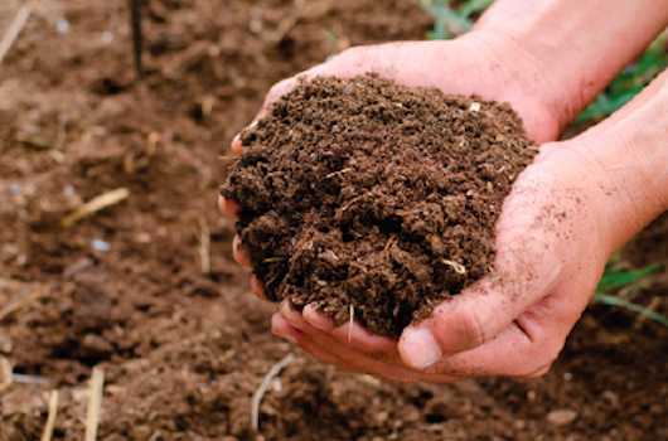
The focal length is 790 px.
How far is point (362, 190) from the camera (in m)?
0.39
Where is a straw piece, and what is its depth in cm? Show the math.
Position in the image: (264, 388)
Edges: (251, 425), (287, 354)
Apparent span = √((287 − 251)² + (425 − 354)²) = 80 px
True span ≈ 5.0 cm
Distance = focal length × true span ÷ apparent span = 790 × 5.0 ÷ 80 = 49.4 cm
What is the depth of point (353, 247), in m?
0.38
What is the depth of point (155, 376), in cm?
48.2
